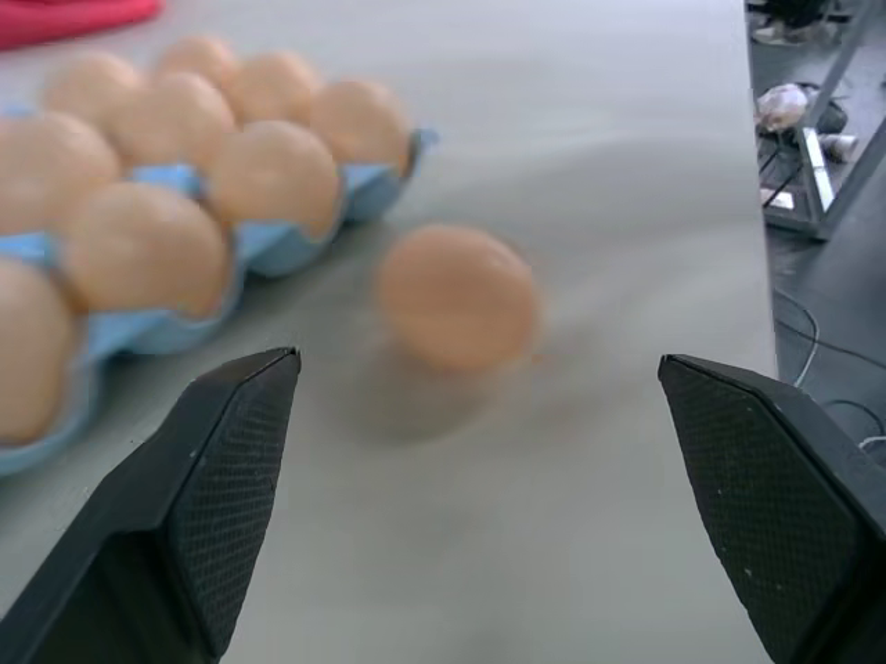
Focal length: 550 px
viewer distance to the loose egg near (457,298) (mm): 136
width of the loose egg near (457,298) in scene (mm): 44
